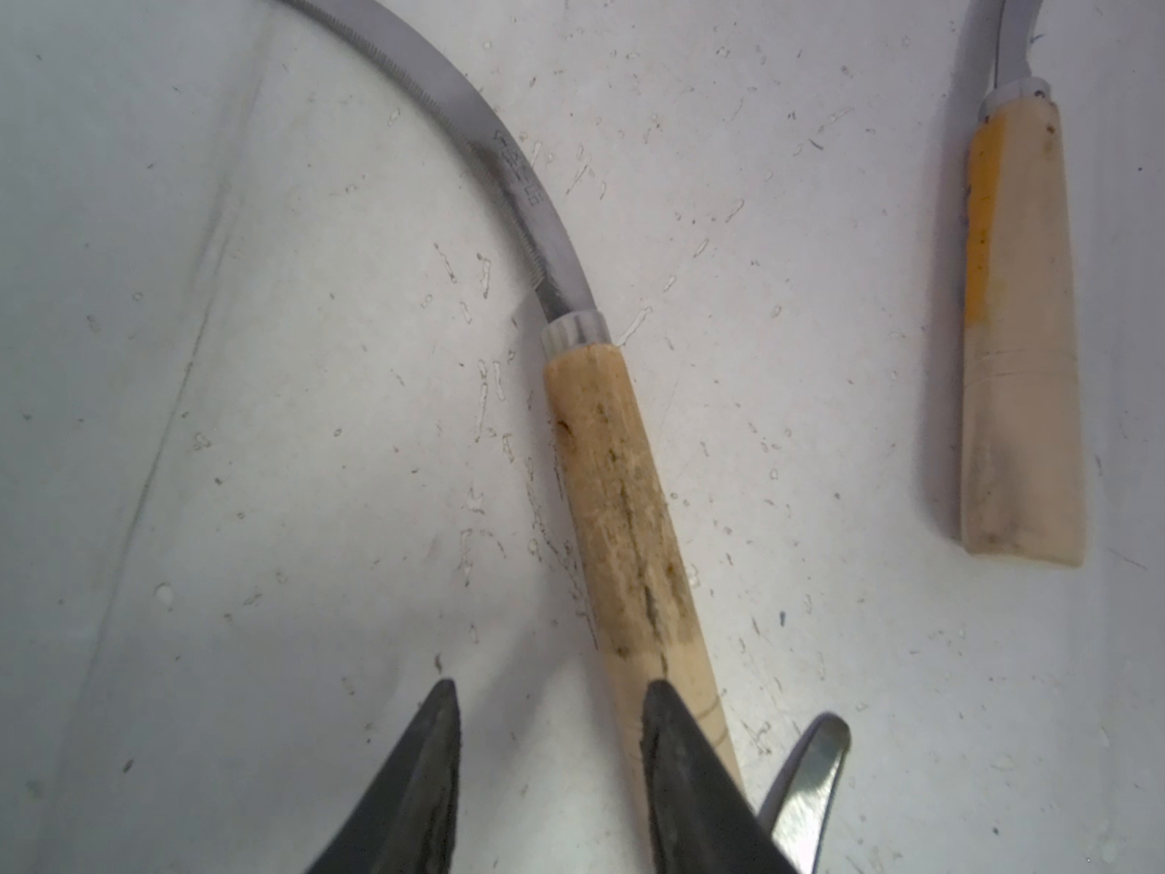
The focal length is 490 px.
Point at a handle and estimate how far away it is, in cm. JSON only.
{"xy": [1021, 438], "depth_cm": 12.4}
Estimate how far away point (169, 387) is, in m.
0.12
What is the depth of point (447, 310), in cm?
13.1
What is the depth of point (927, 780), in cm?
12.7
